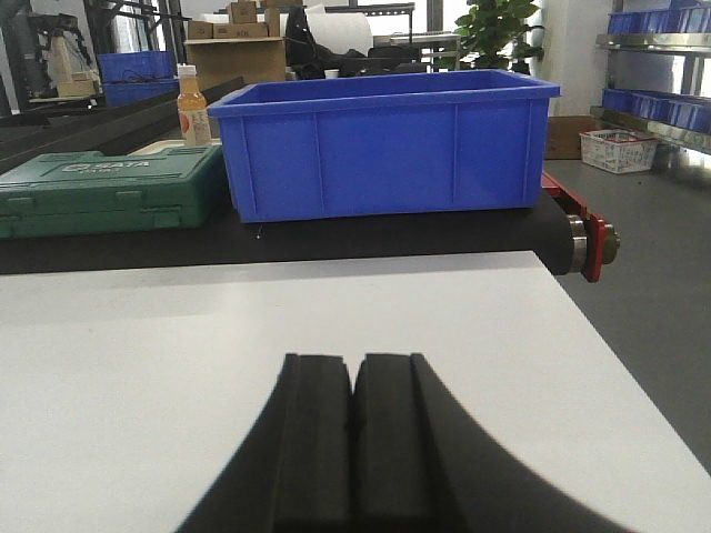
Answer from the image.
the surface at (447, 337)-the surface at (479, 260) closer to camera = the surface at (447, 337)
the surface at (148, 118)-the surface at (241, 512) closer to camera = the surface at (241, 512)
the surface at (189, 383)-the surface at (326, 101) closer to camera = the surface at (189, 383)
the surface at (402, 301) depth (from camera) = 25 in
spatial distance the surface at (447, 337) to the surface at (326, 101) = 14 in
